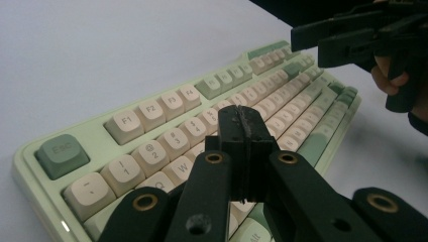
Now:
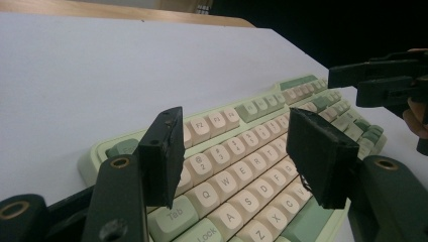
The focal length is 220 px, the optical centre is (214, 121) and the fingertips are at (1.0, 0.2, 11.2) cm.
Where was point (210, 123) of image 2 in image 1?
[164, 105]
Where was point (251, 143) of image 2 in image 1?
[213, 121]
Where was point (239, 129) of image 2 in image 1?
[201, 107]
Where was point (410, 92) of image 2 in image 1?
[372, 45]
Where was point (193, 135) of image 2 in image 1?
[143, 121]
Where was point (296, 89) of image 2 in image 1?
[265, 57]
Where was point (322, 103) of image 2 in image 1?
[294, 69]
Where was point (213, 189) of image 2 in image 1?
[168, 178]
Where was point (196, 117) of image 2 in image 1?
[147, 100]
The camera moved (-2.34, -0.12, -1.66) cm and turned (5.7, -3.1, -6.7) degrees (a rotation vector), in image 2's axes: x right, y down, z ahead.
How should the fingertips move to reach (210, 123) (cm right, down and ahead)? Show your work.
Match in image 1: (164, 105)
Lens distortion: small
With the camera's turn undone = (164, 105) rotated by (-5.7, 3.1, 6.7) degrees = (177, 122)
Disparity in x = 177 - 210 = -33 px
Pixels from centre = 177 - 214 = -37 px
Depth = (focal length * move right - pixels from centre * move ahead) / disparity = (220 * (-2.34) - (-37) * (-1.66)) / (-33) = (-514.8 - 61.42) / (-33) = -576.22 / (-33) = 17.5 cm
Right of the camera = (x - centre x) * depth / focal length = (210 - 214) * 17.5 / 220 = -0.3 cm
Down from the camera = (y - centre y) * depth / focal length = (123 - 121) * 17.5 / 220 = 0.2 cm
Offset = (right, down, depth) - fingertips = (-0.3, 0.2, 17.5) - (1.0, 0.2, 11.2) = (-1.3, 0.0, 6.3) cm
Would the fingertips close on that exact spot? no
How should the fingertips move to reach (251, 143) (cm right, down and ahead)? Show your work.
Match in image 1: (213, 121)
Lens distortion: small
With the camera's turn undone = (213, 121) rotated by (-5.7, 3.1, 6.7) degrees = (224, 144)
Disparity in x = 224 - 251 = -27 px
Pixels from centre = 224 - 214 = 10 px
Depth = (focal length * move right - pixels from centre * move ahead) / disparity = (220 * (-2.34) - 10 * (-1.66)) / (-27) = (-514.8 - (-16.6)) / (-27) = -498.2 / (-27) = 18.5 cm
Right of the camera = (x - centre x) * depth / focal length = (251 - 214) * 18.5 / 220 = 3.1 cm
Down from the camera = (y - centre y) * depth / focal length = (143 - 121) * 18.5 / 220 = 1.9 cm
Offset = (right, down, depth) - fingertips = (3.1, 1.9, 18.5) - (1.0, 0.2, 11.2) = (2.1, 1.7, 7.3) cm
Would the fingertips close on that exact spot? no
